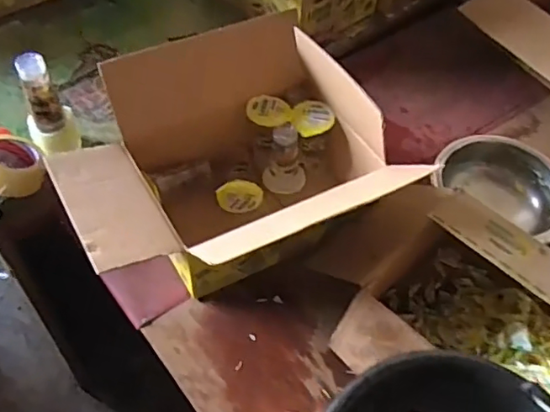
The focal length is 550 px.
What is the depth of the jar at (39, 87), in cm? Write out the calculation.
Edge pixels: (23, 52), (54, 132)
True size ≈ 13.3 cm
Size in the image = √((54 - 23)² + (132 - 52)²) = 86 px
Distance from the camera = focal length · true size / size in the image = 550 · 13.3 / 86 = 85.1 cm
